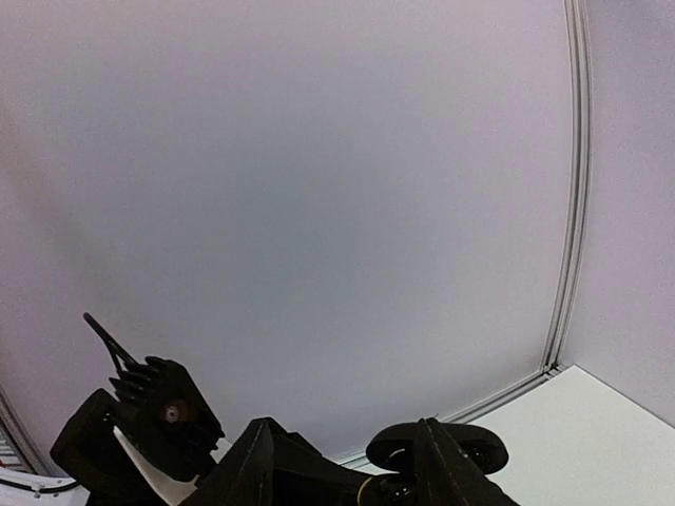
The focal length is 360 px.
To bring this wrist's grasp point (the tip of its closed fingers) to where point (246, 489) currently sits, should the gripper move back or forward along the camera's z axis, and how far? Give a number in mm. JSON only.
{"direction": "back", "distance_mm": 27}

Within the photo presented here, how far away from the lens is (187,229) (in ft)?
1.264

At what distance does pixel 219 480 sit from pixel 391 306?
46.3 cm

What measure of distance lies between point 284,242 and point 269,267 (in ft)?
0.114

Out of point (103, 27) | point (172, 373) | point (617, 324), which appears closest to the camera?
point (172, 373)

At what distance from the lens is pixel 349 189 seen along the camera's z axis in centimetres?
44.1

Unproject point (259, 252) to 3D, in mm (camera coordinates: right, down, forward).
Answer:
(-95, 0, 424)

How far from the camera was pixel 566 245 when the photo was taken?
62.8 centimetres

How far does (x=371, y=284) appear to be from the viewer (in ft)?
1.611

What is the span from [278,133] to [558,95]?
0.507 metres

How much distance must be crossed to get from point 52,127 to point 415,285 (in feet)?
1.701

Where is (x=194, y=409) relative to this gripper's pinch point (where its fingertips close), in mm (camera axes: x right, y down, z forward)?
(-62, 14, 40)

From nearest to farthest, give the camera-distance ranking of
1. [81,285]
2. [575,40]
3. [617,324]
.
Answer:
[81,285] → [575,40] → [617,324]

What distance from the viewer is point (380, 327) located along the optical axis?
0.517 metres

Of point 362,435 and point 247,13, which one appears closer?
point 247,13

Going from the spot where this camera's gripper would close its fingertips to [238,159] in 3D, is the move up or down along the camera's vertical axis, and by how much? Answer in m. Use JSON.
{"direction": "up", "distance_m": 0.156}

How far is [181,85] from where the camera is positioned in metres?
0.338

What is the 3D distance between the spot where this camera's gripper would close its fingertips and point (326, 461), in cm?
6.9

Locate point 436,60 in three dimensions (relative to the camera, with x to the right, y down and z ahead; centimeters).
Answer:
(13.1, -26.0, 42.9)

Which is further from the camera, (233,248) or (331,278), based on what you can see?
(331,278)

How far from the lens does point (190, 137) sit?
358 mm

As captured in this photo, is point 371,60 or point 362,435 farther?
point 362,435

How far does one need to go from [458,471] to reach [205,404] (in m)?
0.116

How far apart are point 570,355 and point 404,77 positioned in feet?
2.227

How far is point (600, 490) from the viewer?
35.8cm

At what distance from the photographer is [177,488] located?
0.429 ft

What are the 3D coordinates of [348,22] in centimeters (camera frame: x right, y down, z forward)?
(1.1, -27.9, 37.7)
